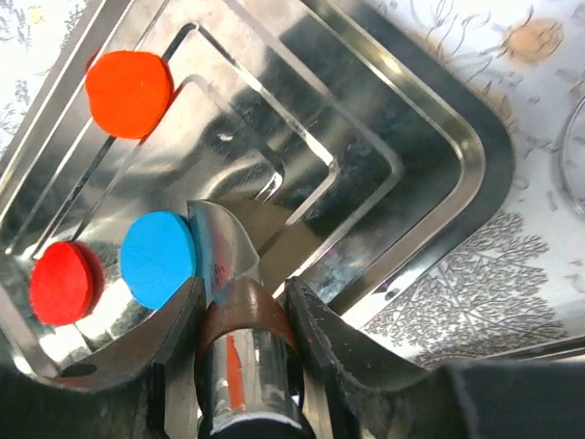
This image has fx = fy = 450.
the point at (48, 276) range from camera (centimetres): 31.3
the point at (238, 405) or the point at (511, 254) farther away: point at (511, 254)
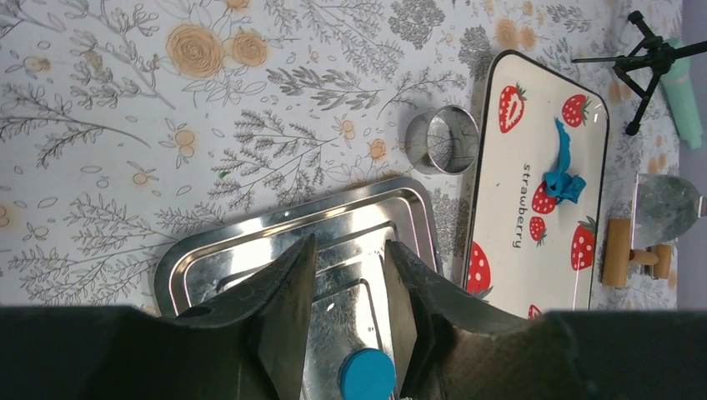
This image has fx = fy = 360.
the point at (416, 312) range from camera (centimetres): 7.7
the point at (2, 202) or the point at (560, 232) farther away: point at (560, 232)
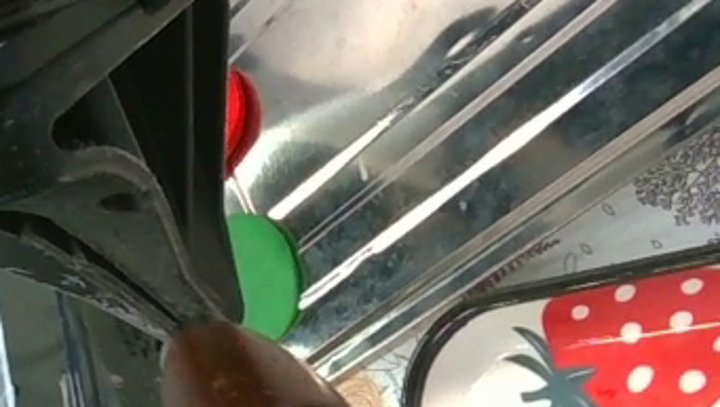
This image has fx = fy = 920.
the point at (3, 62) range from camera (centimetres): 9.7
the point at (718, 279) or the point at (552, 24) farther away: point at (552, 24)
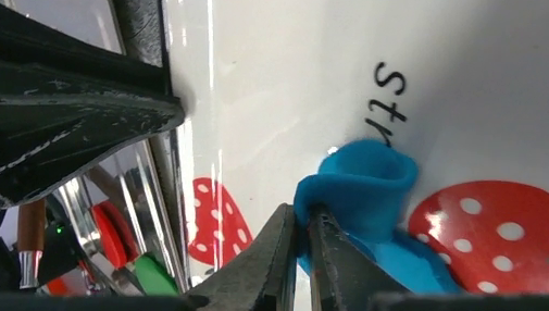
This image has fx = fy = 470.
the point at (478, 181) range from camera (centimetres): 12.6
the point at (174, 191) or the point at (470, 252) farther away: point at (174, 191)
